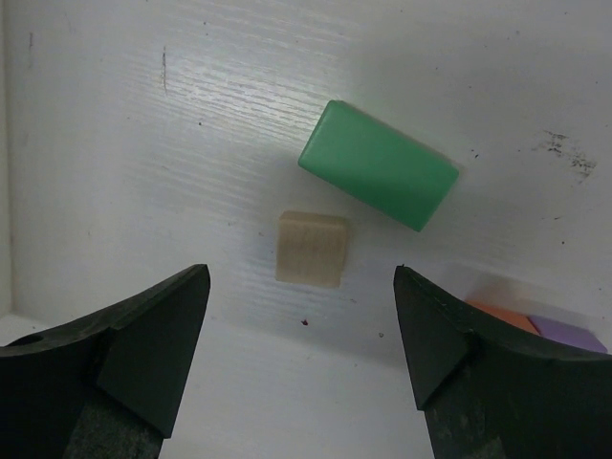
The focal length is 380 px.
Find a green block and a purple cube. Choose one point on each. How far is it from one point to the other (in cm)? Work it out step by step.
Green block: pixel (389, 171), depth ≈ 14.9 cm
Purple cube: pixel (577, 337), depth ≈ 17.0 cm
Offset in the image plane ≈ 11.6 cm
Depth offset = 17.0 − 14.9 = 2.1 cm
Distance = √(offset in the image plane² + depth offset²) = √(11.6² + 2.1²) = 11.8 cm
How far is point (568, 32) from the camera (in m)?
0.139
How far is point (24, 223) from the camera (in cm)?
19.7
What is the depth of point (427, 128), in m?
0.156
